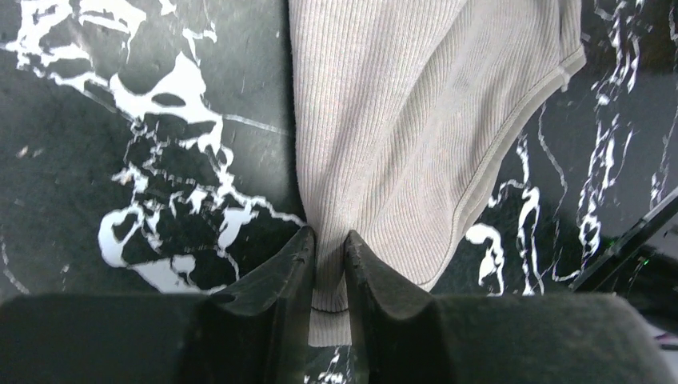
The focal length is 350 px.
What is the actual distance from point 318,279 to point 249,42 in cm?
9.4

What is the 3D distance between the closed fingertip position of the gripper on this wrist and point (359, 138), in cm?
4.5

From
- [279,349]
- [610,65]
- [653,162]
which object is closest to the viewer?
[279,349]

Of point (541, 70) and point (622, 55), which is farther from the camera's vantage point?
point (622, 55)

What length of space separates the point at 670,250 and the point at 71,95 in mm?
472

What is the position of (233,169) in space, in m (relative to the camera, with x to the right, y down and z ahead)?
(-0.037, -0.010, 0.129)

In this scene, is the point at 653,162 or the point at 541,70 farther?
the point at 653,162

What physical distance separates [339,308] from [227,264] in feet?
0.17

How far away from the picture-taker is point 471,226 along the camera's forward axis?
190 mm

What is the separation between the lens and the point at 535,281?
0.813ft

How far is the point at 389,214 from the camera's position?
0.16m

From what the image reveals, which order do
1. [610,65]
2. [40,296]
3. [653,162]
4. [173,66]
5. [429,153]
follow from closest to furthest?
1. [40,296]
2. [173,66]
3. [429,153]
4. [610,65]
5. [653,162]

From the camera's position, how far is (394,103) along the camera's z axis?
0.434 ft

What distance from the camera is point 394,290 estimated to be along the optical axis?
3.20 inches

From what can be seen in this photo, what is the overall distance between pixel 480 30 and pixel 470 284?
5.65 inches

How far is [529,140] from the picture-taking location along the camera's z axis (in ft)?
0.67

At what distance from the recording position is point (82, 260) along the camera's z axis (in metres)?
0.11

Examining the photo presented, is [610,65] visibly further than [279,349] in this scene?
Yes

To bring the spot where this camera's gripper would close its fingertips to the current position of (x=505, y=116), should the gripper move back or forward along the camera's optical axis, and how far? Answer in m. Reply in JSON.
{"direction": "forward", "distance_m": 0.030}

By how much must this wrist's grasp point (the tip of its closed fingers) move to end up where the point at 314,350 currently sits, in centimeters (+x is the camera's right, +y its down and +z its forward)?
(-0.7, 5.9, 2.1)

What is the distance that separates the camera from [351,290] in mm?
116

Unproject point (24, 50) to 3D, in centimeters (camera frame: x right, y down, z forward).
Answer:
(-8.5, -4.0, 9.5)

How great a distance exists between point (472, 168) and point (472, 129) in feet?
0.07

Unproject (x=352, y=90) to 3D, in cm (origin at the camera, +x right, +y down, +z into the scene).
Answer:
(0.7, -3.9, 12.8)

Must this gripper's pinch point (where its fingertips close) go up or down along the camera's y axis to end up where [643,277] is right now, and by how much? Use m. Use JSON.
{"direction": "down", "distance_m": 0.052}

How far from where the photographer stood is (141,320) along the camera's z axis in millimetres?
32

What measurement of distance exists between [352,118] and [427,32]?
1.62 inches
